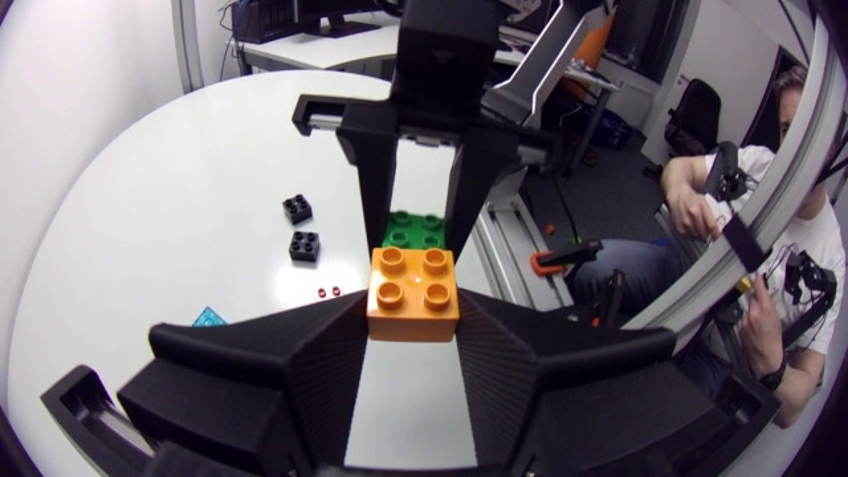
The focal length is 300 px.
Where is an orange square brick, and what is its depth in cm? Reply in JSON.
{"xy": [414, 302], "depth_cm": 10.4}
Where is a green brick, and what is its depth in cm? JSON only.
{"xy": [414, 231], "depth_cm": 16.5}
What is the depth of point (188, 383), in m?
0.034
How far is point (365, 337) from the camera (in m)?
0.097
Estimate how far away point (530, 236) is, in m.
0.372
